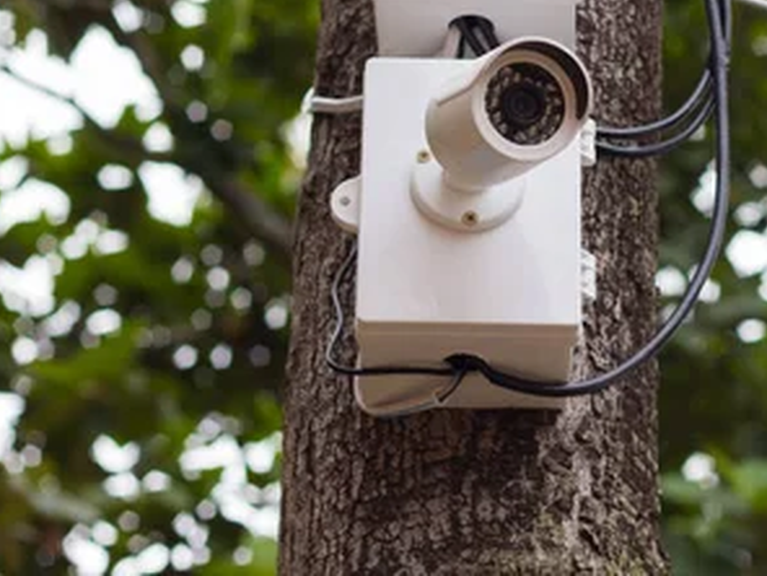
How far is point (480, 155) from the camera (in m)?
3.954
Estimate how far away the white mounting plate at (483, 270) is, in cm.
400.3
